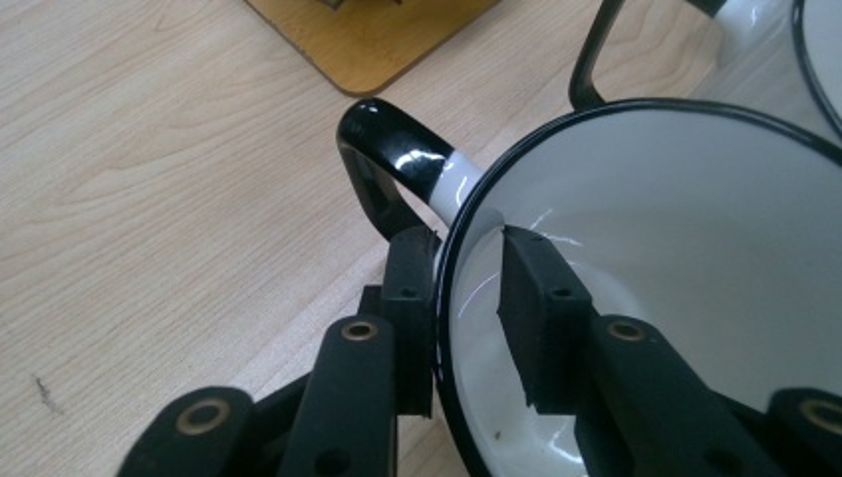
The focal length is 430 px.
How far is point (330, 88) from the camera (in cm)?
19.6
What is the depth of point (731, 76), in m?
0.11
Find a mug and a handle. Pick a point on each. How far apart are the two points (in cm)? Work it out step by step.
Mug: pixel (775, 76), depth ≈ 9.2 cm
Handle: pixel (394, 152), depth ≈ 8.7 cm
Offset across the image ≈ 8.4 cm
Depth offset = 9.2 - 8.7 = 0.5 cm
Distance = sqrt(offset across the image^2 + depth offset^2) = sqrt(8.4^2 + 0.5^2) = 8.4 cm
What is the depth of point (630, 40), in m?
0.21
